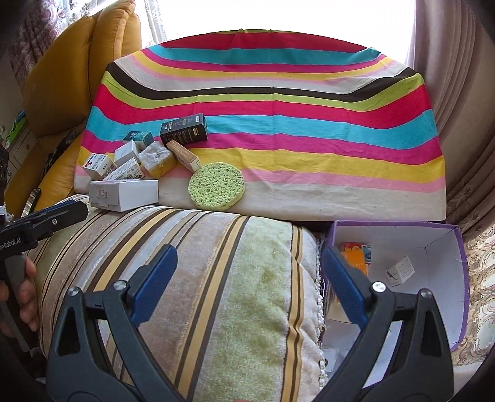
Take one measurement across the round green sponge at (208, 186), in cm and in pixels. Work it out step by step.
Real size ≈ 8.1 cm
Endpoints: (188, 186), (245, 186)
Size in the image = 245 − 188 = 57 px
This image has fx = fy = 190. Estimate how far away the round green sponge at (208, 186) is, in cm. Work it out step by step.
Distance from the camera = focal length × real size ÷ size in the image = 190 × 8.1 ÷ 57 = 27.0 cm
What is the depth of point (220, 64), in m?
0.552
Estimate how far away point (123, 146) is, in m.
0.301
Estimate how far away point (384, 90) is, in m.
0.344
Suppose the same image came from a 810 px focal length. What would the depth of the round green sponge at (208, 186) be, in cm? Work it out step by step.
Distance from the camera = focal length × real size ÷ size in the image = 810 × 8.1 ÷ 57 = 115.1 cm
